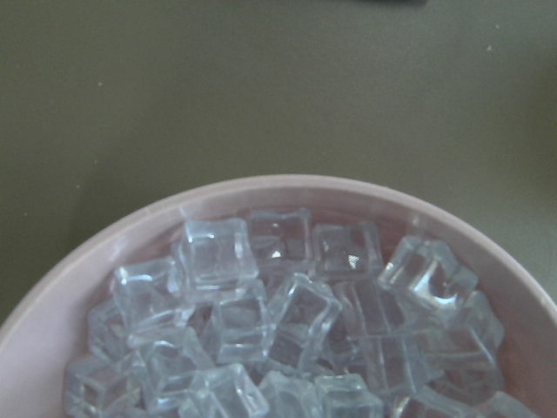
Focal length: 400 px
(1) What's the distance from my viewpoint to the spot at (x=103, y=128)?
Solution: It's roughly 209 mm from the lens.
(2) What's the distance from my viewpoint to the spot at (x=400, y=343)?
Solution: It's roughly 151 mm from the lens.
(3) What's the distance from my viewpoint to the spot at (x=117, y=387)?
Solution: It's roughly 151 mm from the lens.
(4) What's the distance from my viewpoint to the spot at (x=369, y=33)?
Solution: It's roughly 219 mm from the lens.
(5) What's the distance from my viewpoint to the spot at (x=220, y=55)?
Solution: It's roughly 213 mm from the lens.
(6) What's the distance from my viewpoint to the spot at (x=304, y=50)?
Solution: It's roughly 216 mm from the lens.
